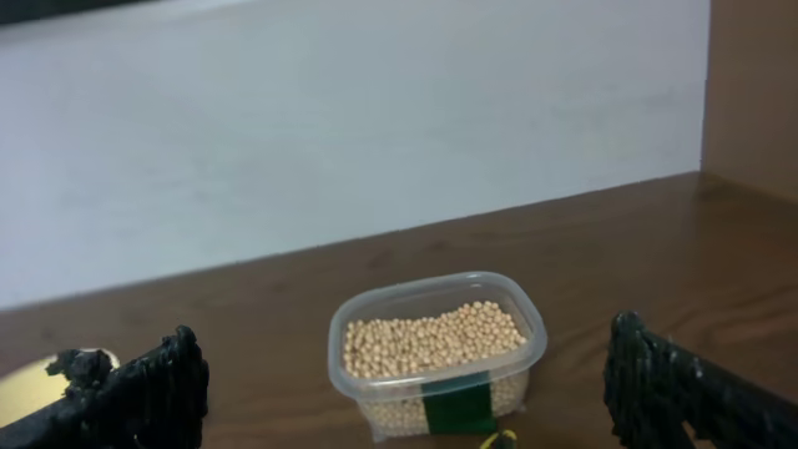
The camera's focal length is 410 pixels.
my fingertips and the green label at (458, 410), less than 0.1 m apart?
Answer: No
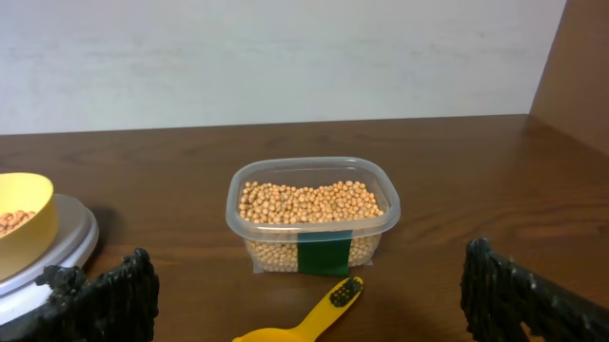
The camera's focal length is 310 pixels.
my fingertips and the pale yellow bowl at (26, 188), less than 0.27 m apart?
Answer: No
